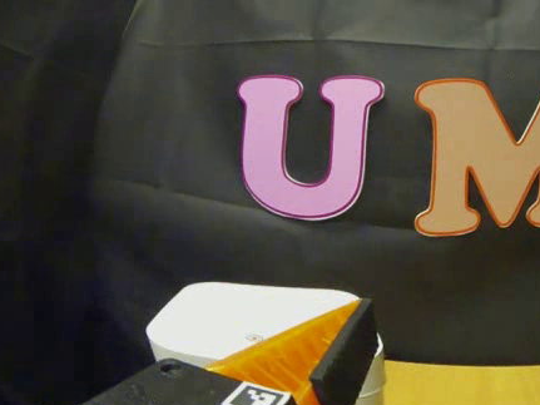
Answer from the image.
How far into the scene is the spot at <202, 227>, counting from the camera?
0.851 metres
Need the closer of the spot at <172, 60> and the spot at <496, 29> to the camera.
the spot at <496, 29>
Judge whether the spot at <454, 11> lies more than 1 metre away from the camera. True or false?
false
What depth would a depth sensor at the camera report for the spot at <529, 131>?
0.514 metres
Please estimate how far the spot at <172, 60> lies from the spot at <370, 35>.
0.481 metres
Give me the depth of the spot at <373, 281>.
0.692 metres
